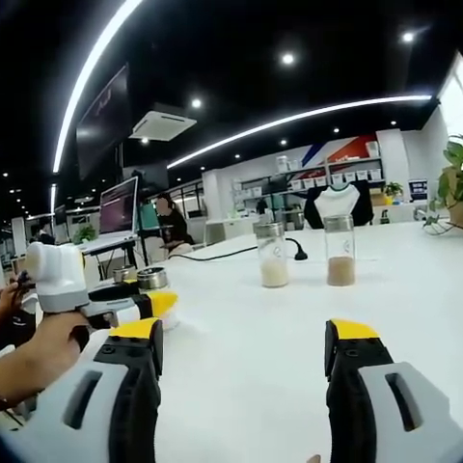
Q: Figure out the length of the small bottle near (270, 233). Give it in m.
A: Around 0.120 meters
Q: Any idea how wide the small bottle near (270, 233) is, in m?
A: Around 0.051 meters
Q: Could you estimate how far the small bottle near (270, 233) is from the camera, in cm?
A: Around 36.8 centimeters
